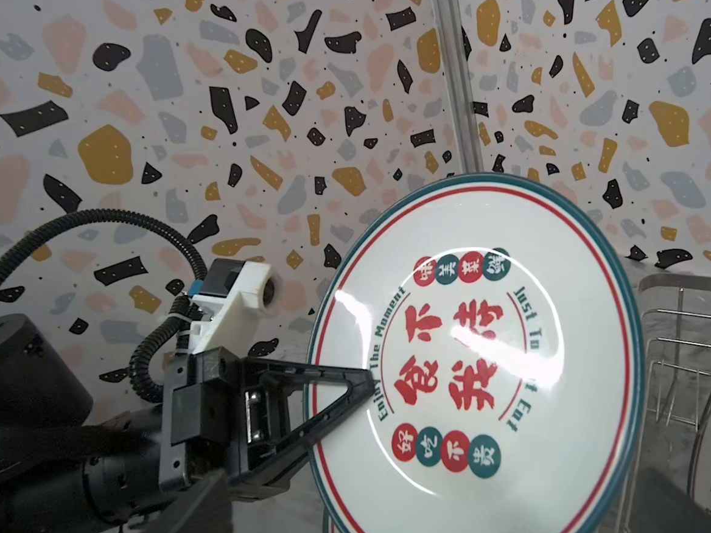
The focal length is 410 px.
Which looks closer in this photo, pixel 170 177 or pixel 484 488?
pixel 484 488

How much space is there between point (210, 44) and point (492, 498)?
60.2 cm

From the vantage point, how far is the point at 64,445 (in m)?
0.247

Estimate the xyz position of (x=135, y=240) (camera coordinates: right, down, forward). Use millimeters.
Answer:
(-281, -33, 607)

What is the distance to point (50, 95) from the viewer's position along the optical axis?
1.753 ft

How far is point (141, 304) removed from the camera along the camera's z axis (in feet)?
2.068

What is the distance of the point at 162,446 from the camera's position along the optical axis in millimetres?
227

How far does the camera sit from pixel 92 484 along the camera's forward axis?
0.831 feet

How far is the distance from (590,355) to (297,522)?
0.338m

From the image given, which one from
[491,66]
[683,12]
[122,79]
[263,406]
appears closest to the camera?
[263,406]

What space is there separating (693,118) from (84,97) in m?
0.723

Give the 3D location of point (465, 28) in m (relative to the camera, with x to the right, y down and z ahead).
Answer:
(0.193, -0.386, 0.676)

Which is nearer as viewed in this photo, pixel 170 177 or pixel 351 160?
pixel 170 177

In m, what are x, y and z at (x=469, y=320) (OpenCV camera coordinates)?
(0.065, 0.029, 0.223)

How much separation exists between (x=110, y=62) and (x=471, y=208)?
1.676ft

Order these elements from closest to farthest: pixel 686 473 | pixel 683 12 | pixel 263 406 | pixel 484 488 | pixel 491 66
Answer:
pixel 484 488 → pixel 263 406 → pixel 686 473 → pixel 683 12 → pixel 491 66

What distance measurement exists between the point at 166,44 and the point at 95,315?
13.38 inches

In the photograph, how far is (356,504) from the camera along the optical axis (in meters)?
0.226

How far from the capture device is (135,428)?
26.3 centimetres

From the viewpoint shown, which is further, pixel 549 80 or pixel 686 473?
pixel 549 80

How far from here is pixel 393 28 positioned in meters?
0.671

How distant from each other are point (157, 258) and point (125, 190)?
9.2 cm

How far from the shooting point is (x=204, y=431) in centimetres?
23.0
